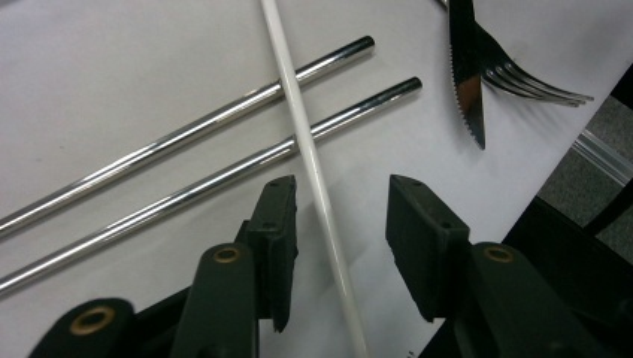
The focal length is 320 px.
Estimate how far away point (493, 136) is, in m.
0.149
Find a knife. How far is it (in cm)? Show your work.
Position in the image: (462, 26)
Opposite edges: (453, 75), (480, 73)
Apparent size = √((480 - 453)² + (75 - 73)²) = 27 px
True size ≈ 1.3 cm
Distance from the camera = focal length · true size / apparent size = 320 · 1.3 / 27 = 15.4 cm
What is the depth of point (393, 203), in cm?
9.4
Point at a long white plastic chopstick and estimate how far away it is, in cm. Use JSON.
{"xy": [273, 21], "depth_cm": 15.3}
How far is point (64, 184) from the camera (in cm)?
11.6
